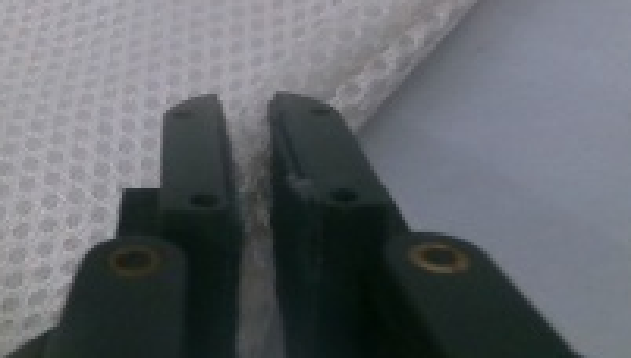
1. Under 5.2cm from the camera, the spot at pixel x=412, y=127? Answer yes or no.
no
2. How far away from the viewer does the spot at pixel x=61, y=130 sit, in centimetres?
Estimated at 10.2cm.
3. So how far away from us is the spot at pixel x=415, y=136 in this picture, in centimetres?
The depth is 11.6cm.
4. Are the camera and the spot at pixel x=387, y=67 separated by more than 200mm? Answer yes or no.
no
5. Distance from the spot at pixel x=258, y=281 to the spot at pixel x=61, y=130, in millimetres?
Just about 39mm.
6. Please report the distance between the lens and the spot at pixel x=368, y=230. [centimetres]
The camera is 7.6cm from the spot at pixel x=368, y=230.
